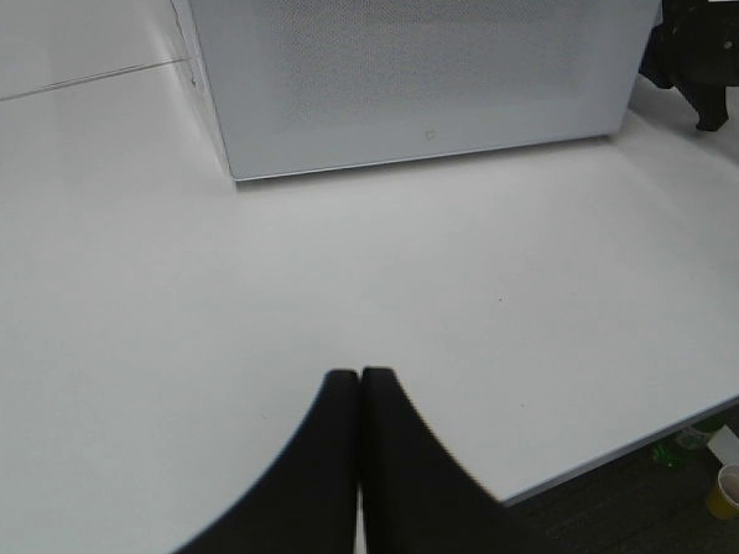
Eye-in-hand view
In this image, the depth of the door at <422, 57> is roughly 47.6 centimetres.
The depth offset of the paper cup at <734, 489> relative to the spot at pixel <373, 306> is 68.1 centimetres.
Seen from the camera, the spot at pixel <317, 526> lies at a depth of 6.9 centimetres.
Of the pair the spot at pixel <634, 242> and the spot at pixel <26, 40>, the one farther out is the spot at pixel <26, 40>.
The z-distance from the camera to the spot at pixel <552, 339> is 43.1 centimetres.
In this image, the depth of the spot at pixel <17, 98> is roughly 63.4 centimetres.
The distance separating the door at <422, 57> and the paper cup at <734, 489> is roughly 105.5 centimetres.
The camera is separated from the spot at pixel <62, 335> by 44.0 centimetres.
